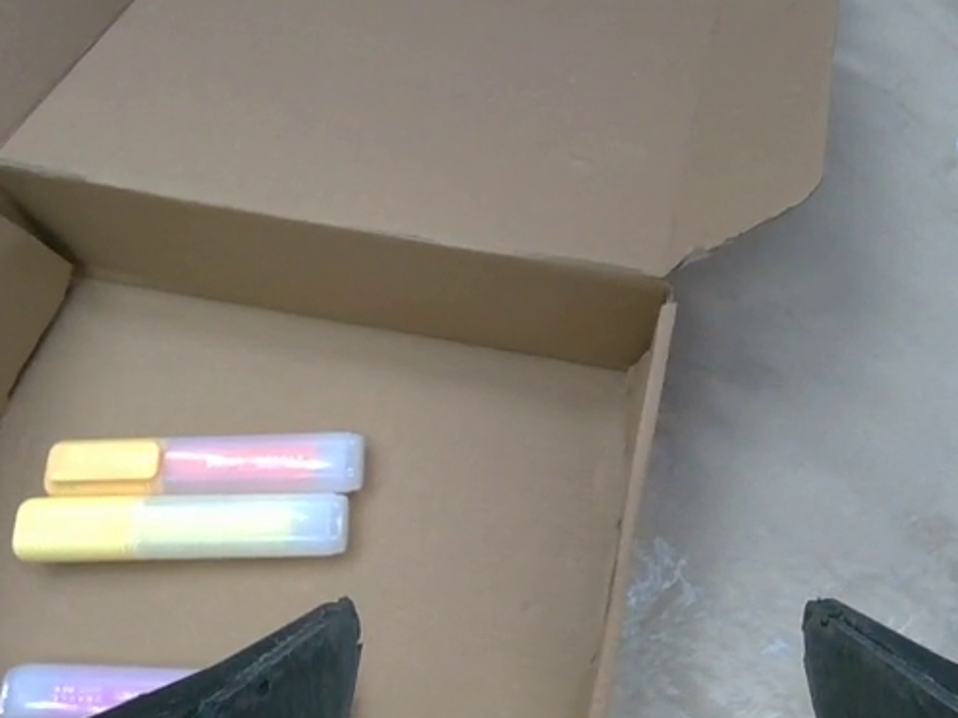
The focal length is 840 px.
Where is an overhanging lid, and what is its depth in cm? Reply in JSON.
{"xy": [551, 116], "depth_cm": 32.9}
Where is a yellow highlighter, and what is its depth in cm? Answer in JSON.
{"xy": [217, 524], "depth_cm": 30.2}
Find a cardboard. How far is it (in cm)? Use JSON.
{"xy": [346, 193], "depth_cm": 30.3}
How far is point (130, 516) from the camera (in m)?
0.301
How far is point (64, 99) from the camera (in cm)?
32.0
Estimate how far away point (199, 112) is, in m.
0.321
